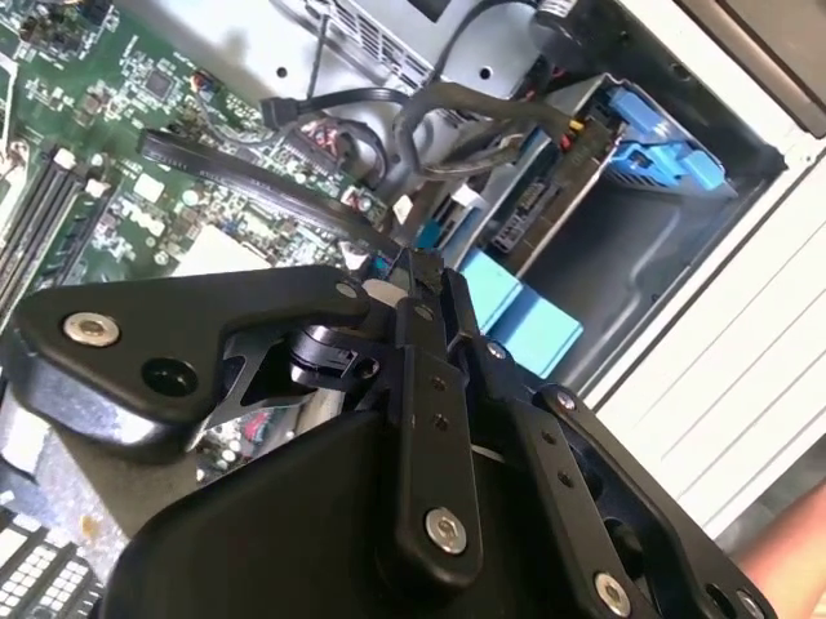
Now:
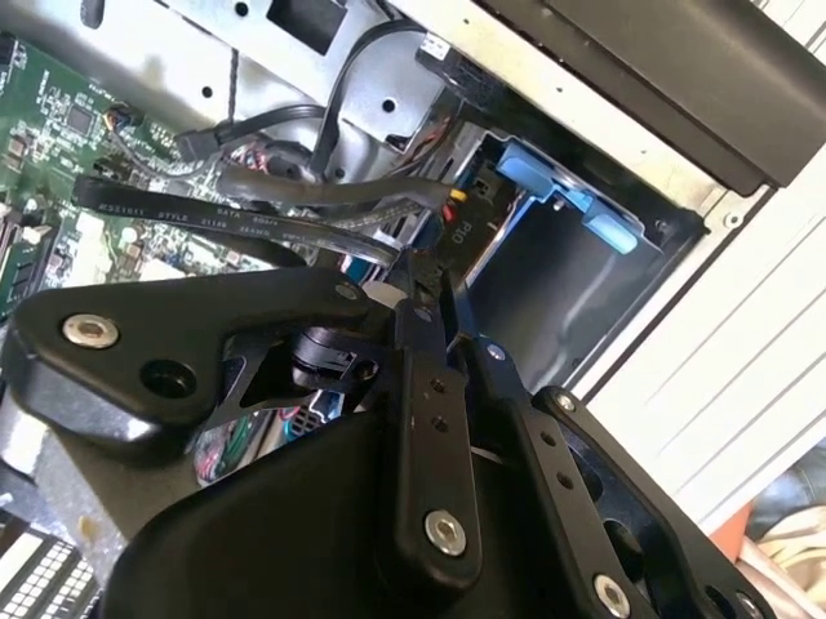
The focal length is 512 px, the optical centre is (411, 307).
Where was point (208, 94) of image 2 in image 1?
[282, 75]
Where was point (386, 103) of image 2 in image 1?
[483, 71]
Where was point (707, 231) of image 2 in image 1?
[786, 167]
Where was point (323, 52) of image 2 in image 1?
[434, 19]
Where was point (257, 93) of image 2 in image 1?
[333, 77]
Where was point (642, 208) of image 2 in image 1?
[726, 150]
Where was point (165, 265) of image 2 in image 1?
[219, 232]
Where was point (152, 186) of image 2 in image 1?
[220, 151]
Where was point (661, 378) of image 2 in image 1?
[670, 380]
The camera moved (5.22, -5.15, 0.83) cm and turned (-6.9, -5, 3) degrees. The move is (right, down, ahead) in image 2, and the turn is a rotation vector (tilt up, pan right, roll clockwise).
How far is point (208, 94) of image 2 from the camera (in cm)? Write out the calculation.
In image 1: (282, 75)
Lens distortion: small
With the camera's turn undone = (282, 75) rotated by (6.9, 5, -3) degrees = (308, 8)
Parallax in x = 308 − 208 = 100 px
Pixels from centre = 308 − 411 = -103 px
Depth = (focal length × move right − pixels from centre × move ahead) ÷ parallax = (512 × 5.22 − (-103) × 0.83) ÷ 100 = (2672.64 − (-85.49)) ÷ 100 = 2758.13 ÷ 100 = 27.6 cm
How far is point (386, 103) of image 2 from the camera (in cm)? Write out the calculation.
In image 1: (483, 71)
Lens distortion: small
With the camera's turn undone = (483, 71) rotated by (6.9, 5, -3) degrees = (521, -18)
Parallax in x = 521 − 386 = 135 px
Pixels from centre = 521 − 411 = 110 px
Depth = (focal length × move right − pixels from centre × move ahead) ÷ parallax = (512 × 5.22 − 110 × 0.83) ÷ 135 = (2672.64 − 91.3) ÷ 135 = 2581.34 ÷ 135 = 19.1 cm
